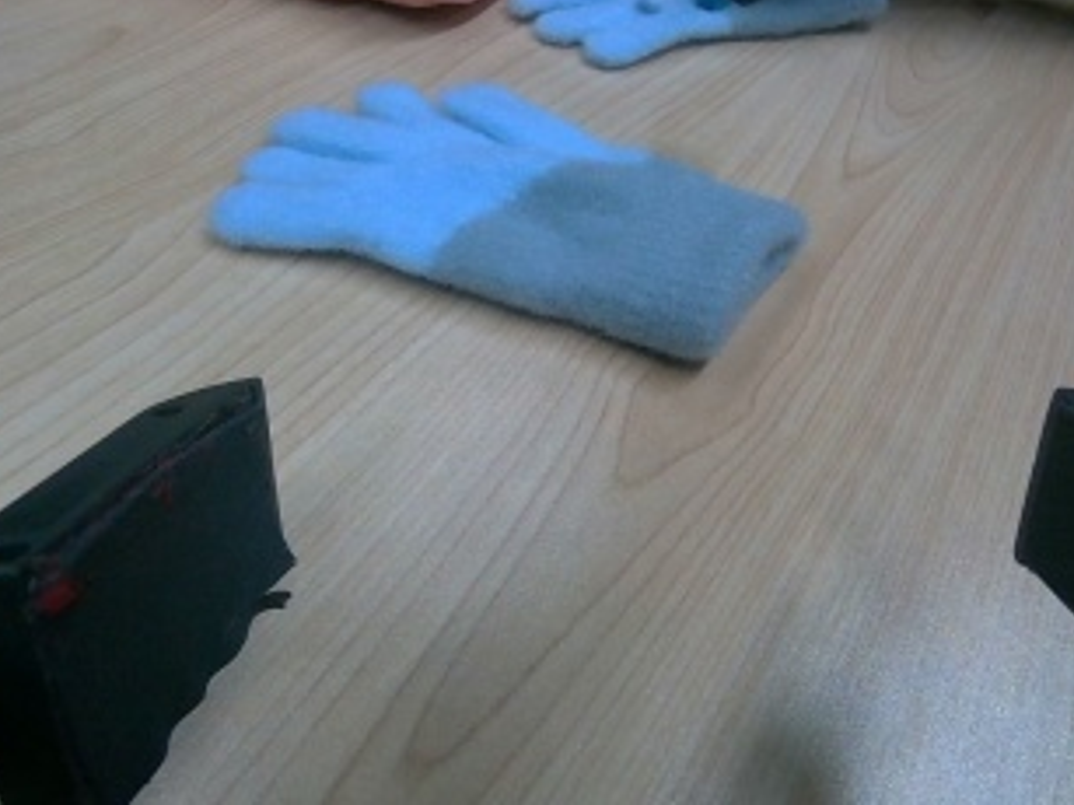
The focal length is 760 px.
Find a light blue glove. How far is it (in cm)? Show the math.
Position in the image: (624, 8)
Opposite edges: (516, 17), (876, 17)
Size in pixels = 876 − 516 = 360 px
Real size ≈ 13.2 cm
Depth = focal length × real size ÷ size in pixels = 760 × 13.2 ÷ 360 = 27.9 cm
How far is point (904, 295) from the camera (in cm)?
18.6
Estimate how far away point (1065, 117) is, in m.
0.25
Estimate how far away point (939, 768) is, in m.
0.11
